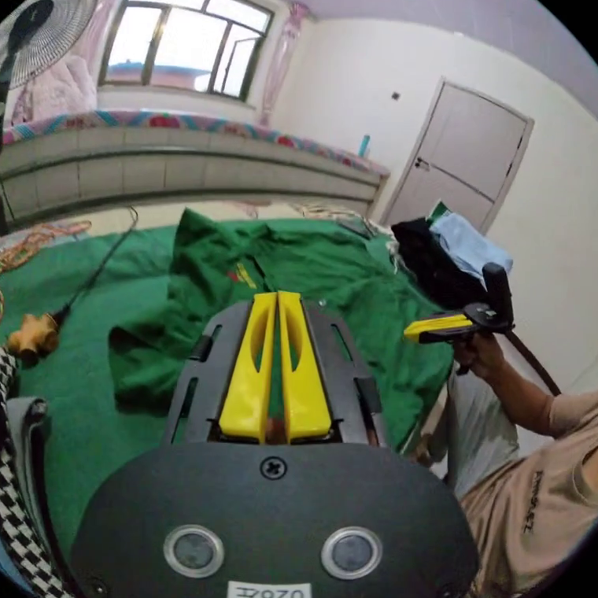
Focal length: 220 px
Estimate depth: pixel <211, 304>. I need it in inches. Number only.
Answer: 14.9
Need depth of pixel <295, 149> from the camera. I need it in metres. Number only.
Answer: 1.375
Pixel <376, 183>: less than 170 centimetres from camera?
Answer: No
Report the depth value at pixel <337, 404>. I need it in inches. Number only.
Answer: 2.7
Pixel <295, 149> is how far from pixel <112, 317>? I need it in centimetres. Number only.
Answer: 156.9
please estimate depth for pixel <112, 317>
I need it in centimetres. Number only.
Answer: 30.9
